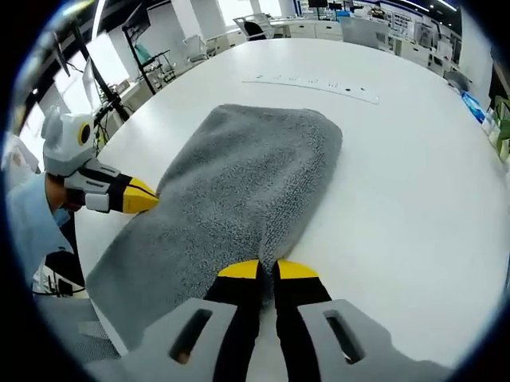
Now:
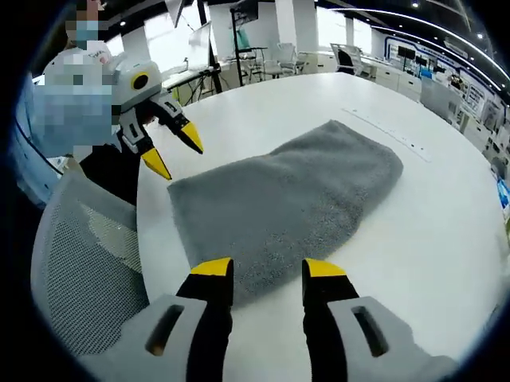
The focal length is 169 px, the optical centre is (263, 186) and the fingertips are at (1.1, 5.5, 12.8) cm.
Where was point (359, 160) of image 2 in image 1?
[271, 147]
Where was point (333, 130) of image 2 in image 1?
[219, 121]
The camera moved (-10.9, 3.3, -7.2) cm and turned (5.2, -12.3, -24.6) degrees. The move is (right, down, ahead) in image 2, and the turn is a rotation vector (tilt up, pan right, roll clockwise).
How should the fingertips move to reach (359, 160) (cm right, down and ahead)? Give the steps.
Same point in image 1: (271, 147)
Lens distortion: too large to triangulate
Depth by eye: about 24.3 cm
Right of the camera: about 16.0 cm
Down from the camera: about -4.3 cm
From the fingertips = (right, down, depth) - fingertips = (16.0, -4.3, 24.3) - (1.1, 5.5, 12.8) = (14.9, -9.8, 11.5) cm
Between the fingers? no
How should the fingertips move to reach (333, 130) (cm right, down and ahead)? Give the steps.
Same point in image 1: (219, 121)
Lens distortion: too large to triangulate
Depth by eye: about 29.7 cm
Right of the camera: about 13.8 cm
Down from the camera: about -11.0 cm
From the fingertips = (right, down, depth) - fingertips = (13.8, -11.0, 29.7) - (1.1, 5.5, 12.8) = (12.7, -16.5, 16.9) cm
Between the fingers? no
